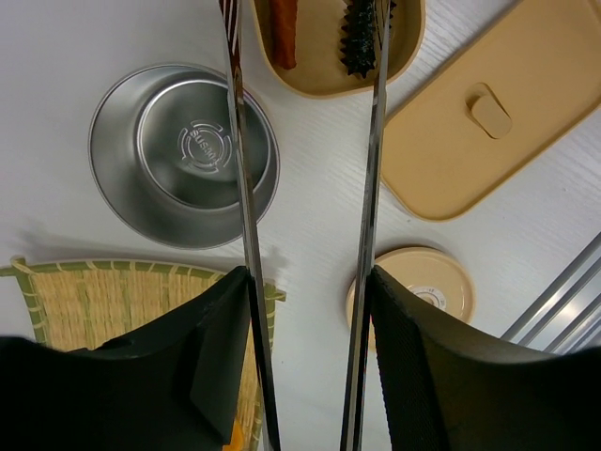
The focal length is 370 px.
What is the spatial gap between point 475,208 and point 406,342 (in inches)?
10.04

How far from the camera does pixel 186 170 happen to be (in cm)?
28.2

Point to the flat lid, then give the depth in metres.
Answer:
(488, 122), 0.276 metres

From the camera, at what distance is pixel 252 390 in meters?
0.361

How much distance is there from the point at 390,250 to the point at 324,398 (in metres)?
0.178

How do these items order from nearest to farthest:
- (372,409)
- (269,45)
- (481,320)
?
(269,45) < (481,320) < (372,409)

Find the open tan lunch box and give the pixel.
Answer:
[329,86]

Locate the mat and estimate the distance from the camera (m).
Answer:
(94, 301), 0.317 m

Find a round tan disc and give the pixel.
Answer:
[423, 287]

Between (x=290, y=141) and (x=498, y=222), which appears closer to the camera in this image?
(x=290, y=141)

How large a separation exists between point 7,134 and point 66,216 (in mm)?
71

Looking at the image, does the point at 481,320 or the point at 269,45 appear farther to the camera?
the point at 481,320

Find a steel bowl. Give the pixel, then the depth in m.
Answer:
(183, 155), 0.278 m

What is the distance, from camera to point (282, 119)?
0.904ft

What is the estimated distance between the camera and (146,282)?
31.4cm

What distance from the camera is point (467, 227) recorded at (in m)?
0.316

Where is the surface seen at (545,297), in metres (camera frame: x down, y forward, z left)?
(0.068, 0.347, -0.230)

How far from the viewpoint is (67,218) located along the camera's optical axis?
0.972 ft

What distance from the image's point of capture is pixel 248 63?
0.853ft

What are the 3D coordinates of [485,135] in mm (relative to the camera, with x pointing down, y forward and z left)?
(-70, 282, -140)

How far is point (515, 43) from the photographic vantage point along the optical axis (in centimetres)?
25.7

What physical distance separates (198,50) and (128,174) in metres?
0.100
